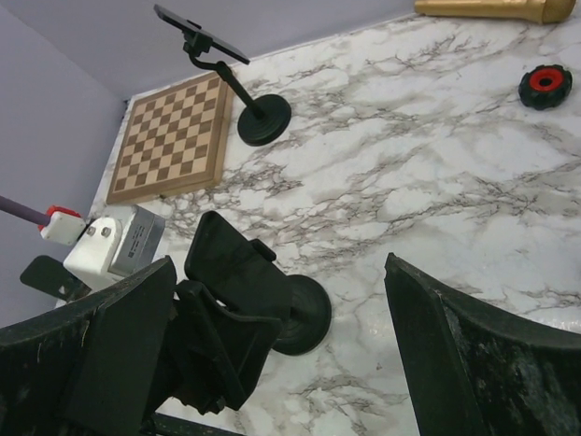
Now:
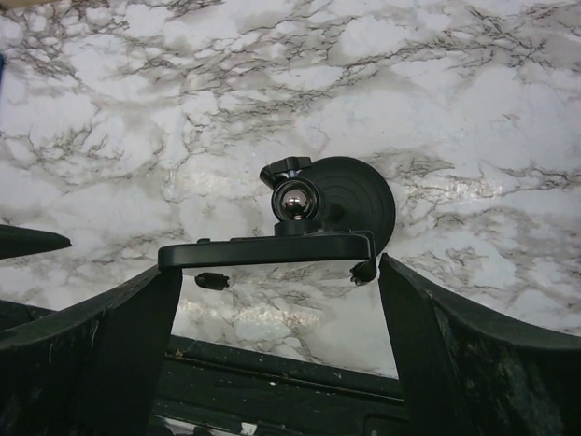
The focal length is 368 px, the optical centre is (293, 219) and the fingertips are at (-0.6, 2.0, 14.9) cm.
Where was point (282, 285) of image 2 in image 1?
[350, 393]
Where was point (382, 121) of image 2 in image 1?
[421, 259]
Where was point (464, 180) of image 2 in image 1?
[492, 302]
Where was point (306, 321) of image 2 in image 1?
[371, 427]
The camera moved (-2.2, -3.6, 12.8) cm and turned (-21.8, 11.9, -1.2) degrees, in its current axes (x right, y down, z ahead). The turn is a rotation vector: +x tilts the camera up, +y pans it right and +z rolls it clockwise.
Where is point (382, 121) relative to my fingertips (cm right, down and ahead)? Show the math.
In image 1: (421, 259)
Lens distortion: small
Without the rotation = (421, 259) rotated by (21.8, -11.9, 1.2) degrees = (342, 119)
Shift in x = 342 - 382 = -40 px
Pixels from centre = 342 - 293 = 49 px
Depth = (focal length * move right - pixels from centre * move ahead) / shift = (368 * (-2.2) - 49 * 12.8) / (-40) = (-809.6 - 627.2) / (-40) = -1436.8 / (-40) = 35.9 cm
Right of the camera = (x - centre x) * depth / focal length = (382 - 293) * 35.9 / 368 = 8.7 cm
Down from the camera = (y - centre y) * depth / focal length = (121 - 219) * 35.9 / 368 = -9.6 cm
Offset = (right, down, depth) - fingertips = (8.7, -9.6, 35.9) - (-0.6, 2.0, 14.9) = (9.3, -11.6, 21.0) cm
If I closed now, would that point be between the fingertips? no
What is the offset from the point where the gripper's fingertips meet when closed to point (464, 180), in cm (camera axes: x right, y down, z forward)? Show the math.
In image 1: (492, 302)
Lens distortion: small
Without the rotation = (492, 302) rotated by (21.8, -11.9, 1.2) degrees = (399, 162)
Shift in x = 399 - 464 = -65 px
Pixels from centre = 399 - 293 = 106 px
Depth = (focal length * move right - pixels from centre * move ahead) / shift = (368 * (-2.2) - 106 * 12.8) / (-65) = (-809.6 - 1356.8) / (-65) = -2166.4 / (-65) = 33.3 cm
Right of the camera = (x - centre x) * depth / focal length = (464 - 293) * 33.3 / 368 = 15.5 cm
Down from the camera = (y - centre y) * depth / focal length = (180 - 219) * 33.3 / 368 = -3.5 cm
Offset = (right, down, depth) - fingertips = (15.5, -3.5, 33.3) - (-0.6, 2.0, 14.9) = (16.1, -5.5, 18.4) cm
If I closed now, would that point be between the fingertips? no
